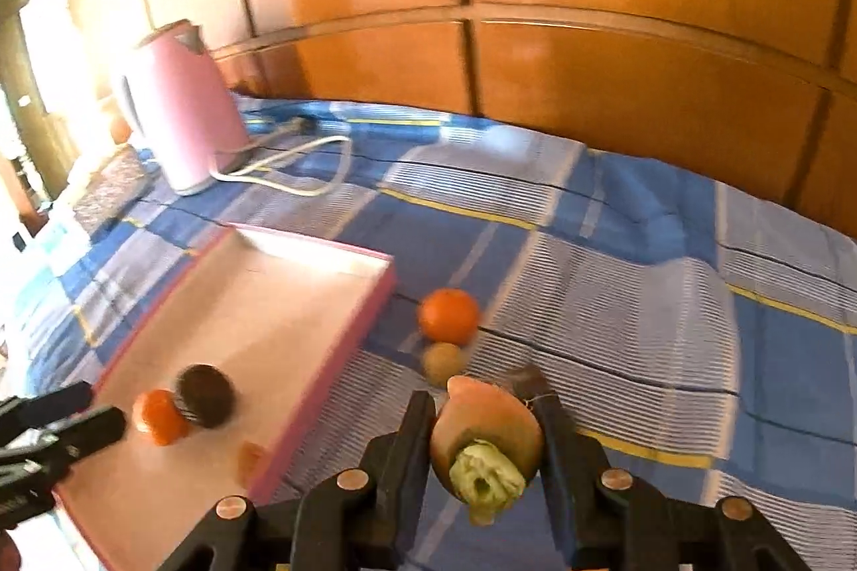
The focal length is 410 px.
To grasp the orange fruit at (449, 316), the gripper must open about four centimetres.
The orange fruit at (449, 316) lies at roughly twenty-five centimetres from the camera.
Relative to the camera, the pink kettle at (172, 95) sits at a depth of thirty-six centimetres.
By my estimate, the carrot at (485, 445) is nine centimetres from the camera.
